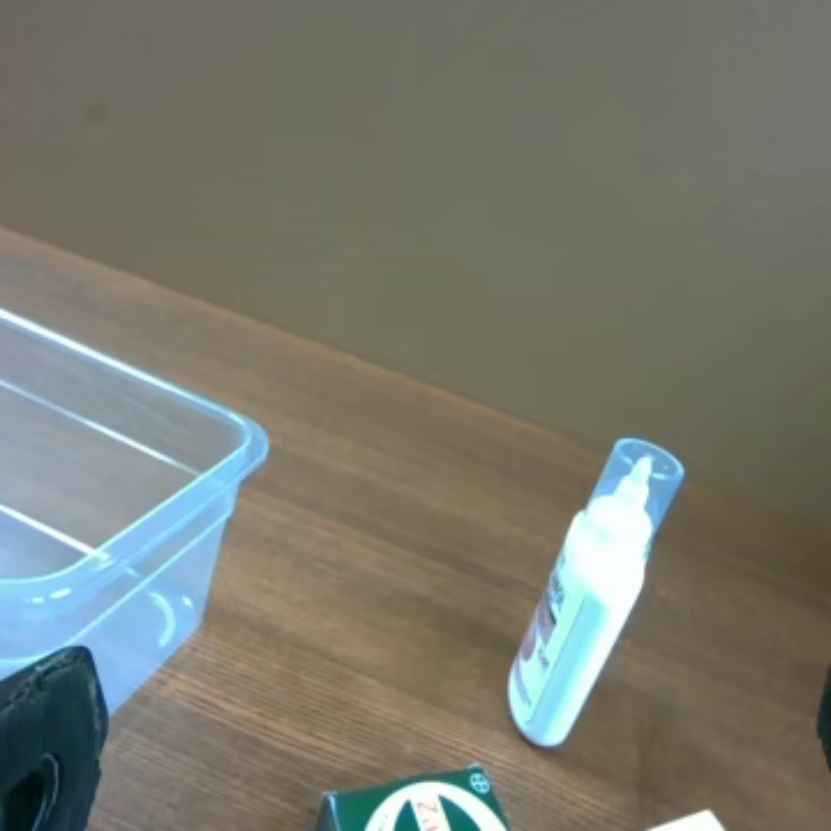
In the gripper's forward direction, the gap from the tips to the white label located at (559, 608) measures 18 cm.
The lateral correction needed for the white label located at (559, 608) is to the right.
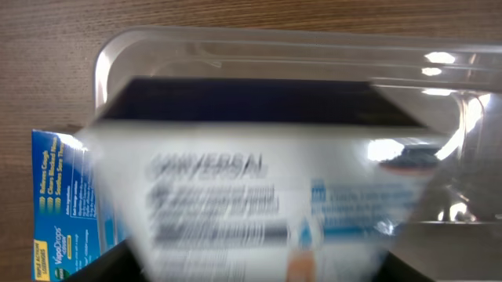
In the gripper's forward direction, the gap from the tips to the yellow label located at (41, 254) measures 5 cm.
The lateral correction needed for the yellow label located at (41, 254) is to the left.
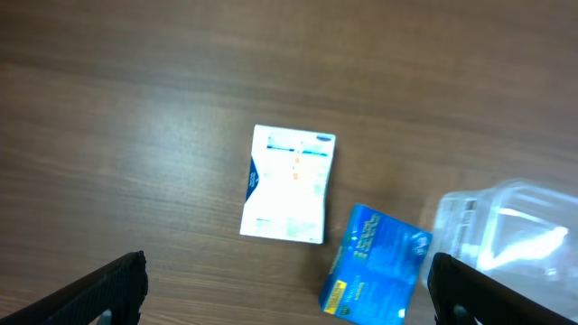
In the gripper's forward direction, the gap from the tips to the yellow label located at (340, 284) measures 13 cm.
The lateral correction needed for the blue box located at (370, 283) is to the right.
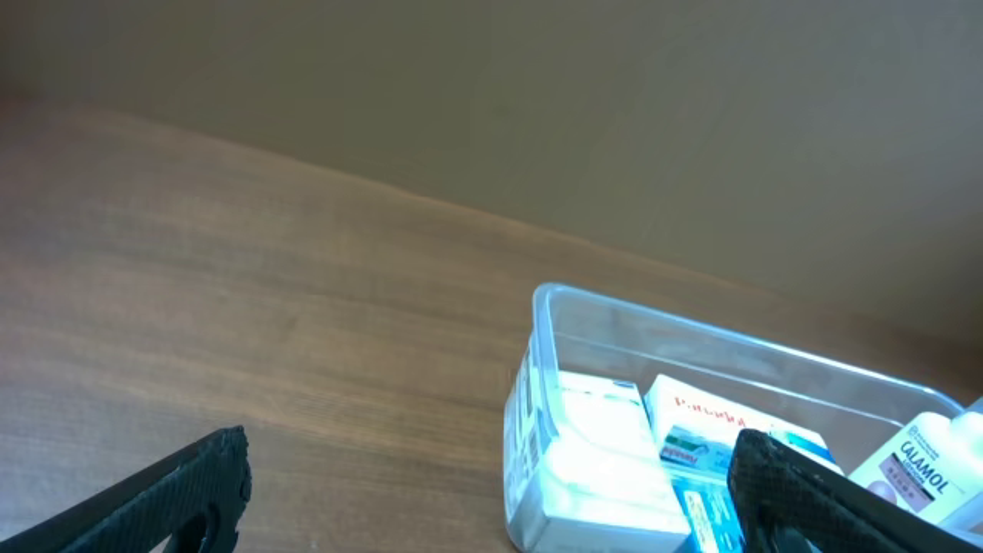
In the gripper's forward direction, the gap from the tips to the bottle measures 15 cm.
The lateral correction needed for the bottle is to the right.
